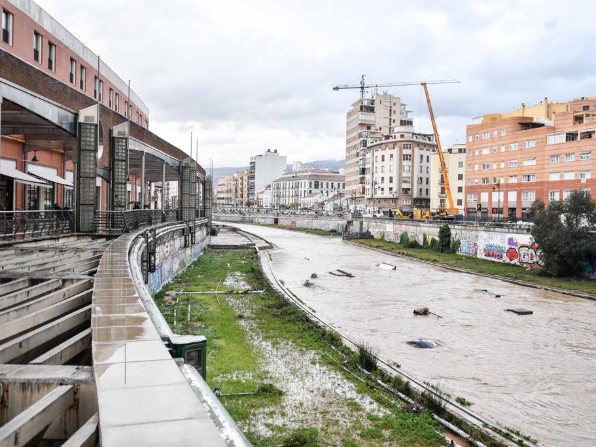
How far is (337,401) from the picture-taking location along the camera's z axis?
1139 centimetres

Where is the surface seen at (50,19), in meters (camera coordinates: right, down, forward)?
(-15.50, -12.77, 32.54)

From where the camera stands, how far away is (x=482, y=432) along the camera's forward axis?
32.9 ft

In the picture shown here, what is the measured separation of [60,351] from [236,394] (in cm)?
668

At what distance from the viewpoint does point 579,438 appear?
1068 cm

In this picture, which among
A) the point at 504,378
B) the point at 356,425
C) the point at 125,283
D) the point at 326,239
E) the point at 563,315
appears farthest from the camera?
the point at 326,239

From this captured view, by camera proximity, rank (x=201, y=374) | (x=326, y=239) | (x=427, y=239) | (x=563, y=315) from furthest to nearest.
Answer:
(x=326, y=239) > (x=427, y=239) > (x=563, y=315) > (x=201, y=374)

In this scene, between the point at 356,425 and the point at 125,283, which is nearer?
the point at 125,283

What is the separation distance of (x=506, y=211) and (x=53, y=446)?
231ft

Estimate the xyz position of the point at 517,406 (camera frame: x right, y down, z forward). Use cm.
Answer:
(534, 443, 1233)

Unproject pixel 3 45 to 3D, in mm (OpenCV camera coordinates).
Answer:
(-15589, -9428, 27623)

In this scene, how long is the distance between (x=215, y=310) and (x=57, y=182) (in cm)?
1271

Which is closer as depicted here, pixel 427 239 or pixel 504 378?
pixel 504 378

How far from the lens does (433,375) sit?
14.3 metres

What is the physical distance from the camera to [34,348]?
5.55 metres

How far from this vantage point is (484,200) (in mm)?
71151

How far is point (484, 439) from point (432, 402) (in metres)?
1.55

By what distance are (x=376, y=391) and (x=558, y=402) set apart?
4.80 m

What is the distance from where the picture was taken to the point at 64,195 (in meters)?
35.6

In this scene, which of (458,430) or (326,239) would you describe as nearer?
(458,430)

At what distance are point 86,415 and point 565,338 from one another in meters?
20.1

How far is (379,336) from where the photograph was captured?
61.7 feet

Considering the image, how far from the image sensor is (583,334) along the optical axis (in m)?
20.5
